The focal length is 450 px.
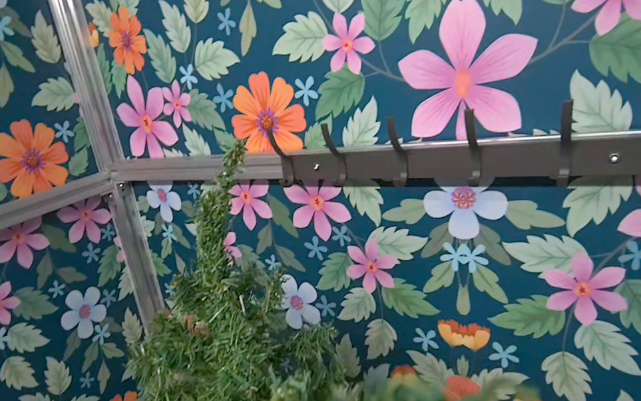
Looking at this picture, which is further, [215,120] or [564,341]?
[215,120]

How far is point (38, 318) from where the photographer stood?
2.259ft

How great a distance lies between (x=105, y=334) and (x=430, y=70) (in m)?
0.708

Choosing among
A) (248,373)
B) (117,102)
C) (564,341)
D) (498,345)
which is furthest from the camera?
(117,102)

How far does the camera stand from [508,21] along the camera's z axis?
46.9 cm

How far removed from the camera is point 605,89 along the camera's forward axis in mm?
451

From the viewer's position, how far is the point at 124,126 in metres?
0.774

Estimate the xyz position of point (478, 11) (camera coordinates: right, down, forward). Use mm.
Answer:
(143, -162, 478)

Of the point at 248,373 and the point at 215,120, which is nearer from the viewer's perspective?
the point at 248,373

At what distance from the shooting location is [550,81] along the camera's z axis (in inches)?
18.40

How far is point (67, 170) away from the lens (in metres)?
0.743

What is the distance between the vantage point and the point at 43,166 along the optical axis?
70.5cm

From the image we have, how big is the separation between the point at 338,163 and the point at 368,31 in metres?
0.134

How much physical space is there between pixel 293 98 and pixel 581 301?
15.52 inches

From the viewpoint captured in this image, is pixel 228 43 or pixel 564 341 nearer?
pixel 564 341

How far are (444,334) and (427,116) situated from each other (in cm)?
26.0

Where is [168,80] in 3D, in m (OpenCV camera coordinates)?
(-0.236, -0.169, 0.689)

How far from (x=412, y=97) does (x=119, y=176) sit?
53.2cm

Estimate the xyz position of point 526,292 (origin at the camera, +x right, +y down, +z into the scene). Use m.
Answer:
(0.229, 0.101, 0.537)

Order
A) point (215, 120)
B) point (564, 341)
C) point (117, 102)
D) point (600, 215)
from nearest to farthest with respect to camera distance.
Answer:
point (600, 215) < point (564, 341) < point (215, 120) < point (117, 102)

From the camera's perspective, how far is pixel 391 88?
53.9 cm

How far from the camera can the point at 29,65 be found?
0.691 meters

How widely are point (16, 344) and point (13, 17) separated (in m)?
0.483
